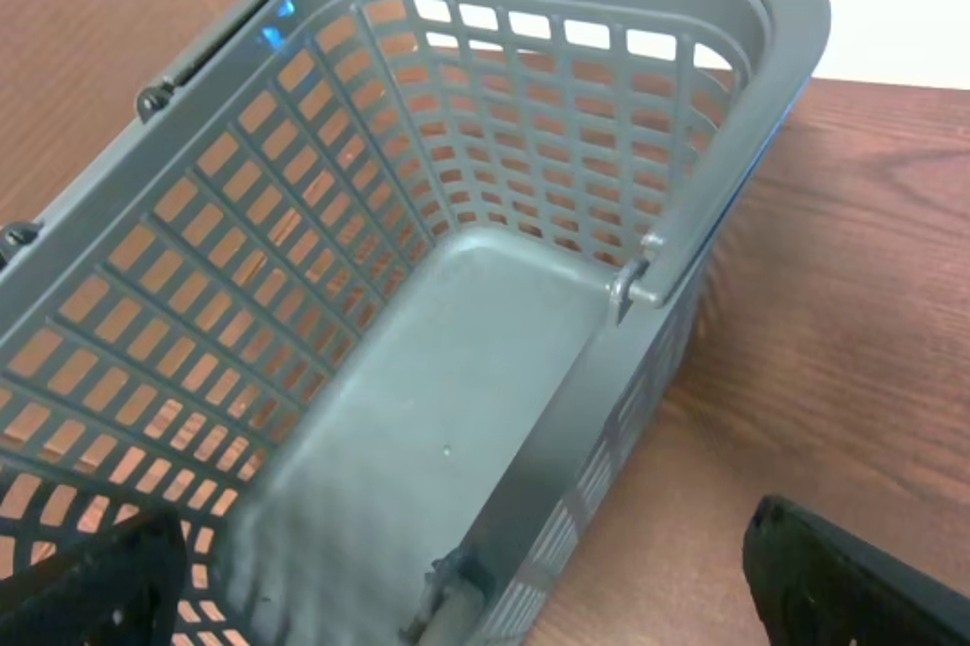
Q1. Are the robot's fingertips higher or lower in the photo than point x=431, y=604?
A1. higher

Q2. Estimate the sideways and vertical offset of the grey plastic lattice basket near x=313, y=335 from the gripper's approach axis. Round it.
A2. left by 4 in; down by 5 in

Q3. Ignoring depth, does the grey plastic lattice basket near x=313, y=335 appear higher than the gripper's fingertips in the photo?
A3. yes

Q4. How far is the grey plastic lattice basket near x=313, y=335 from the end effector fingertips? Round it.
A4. 14 in

